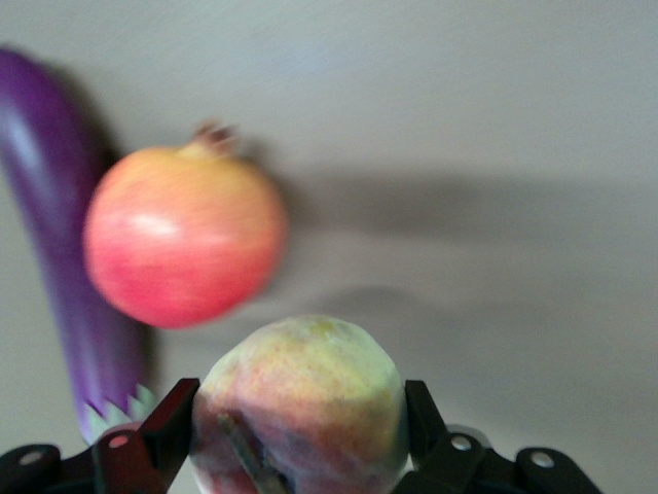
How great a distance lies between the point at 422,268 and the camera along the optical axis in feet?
0.67

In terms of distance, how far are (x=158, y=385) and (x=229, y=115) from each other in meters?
0.17

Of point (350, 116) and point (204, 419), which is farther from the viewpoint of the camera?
point (350, 116)

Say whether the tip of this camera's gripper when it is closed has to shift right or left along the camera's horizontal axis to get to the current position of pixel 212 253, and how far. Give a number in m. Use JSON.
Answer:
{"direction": "left", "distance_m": 0.033}

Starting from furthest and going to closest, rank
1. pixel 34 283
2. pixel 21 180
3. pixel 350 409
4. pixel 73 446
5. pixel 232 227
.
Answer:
pixel 73 446
pixel 34 283
pixel 21 180
pixel 232 227
pixel 350 409

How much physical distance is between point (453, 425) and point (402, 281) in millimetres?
100

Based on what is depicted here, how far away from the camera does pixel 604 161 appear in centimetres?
17.9

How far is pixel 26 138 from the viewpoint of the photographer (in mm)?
168

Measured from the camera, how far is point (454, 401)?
230 mm

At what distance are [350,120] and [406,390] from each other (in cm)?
11.8

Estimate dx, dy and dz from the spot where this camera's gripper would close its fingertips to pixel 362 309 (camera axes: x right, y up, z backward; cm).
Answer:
(2.7, 2.7, -5.2)

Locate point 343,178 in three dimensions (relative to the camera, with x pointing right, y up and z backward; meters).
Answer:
(0.006, 0.034, -0.193)

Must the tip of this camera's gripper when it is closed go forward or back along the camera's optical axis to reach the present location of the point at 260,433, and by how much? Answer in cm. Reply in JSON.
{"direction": "back", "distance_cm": 4.4}

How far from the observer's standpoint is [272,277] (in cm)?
21.4

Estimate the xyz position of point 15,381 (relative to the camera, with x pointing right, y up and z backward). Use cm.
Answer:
(-20.5, -8.6, -25.6)

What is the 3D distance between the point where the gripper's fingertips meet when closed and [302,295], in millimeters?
63

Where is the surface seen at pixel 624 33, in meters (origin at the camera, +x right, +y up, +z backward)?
(0.120, 0.088, -0.162)

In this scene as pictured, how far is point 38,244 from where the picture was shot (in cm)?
18.5

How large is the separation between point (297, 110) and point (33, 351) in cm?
22.2

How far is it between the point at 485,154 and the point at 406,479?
14.5 centimetres

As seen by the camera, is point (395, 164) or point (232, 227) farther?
point (395, 164)

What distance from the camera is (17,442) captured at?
275 millimetres

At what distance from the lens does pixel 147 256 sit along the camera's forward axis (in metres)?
0.14

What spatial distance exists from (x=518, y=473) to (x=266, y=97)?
0.17 metres

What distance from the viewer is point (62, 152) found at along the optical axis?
0.17 m

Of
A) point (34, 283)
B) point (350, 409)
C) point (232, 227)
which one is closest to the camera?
point (350, 409)
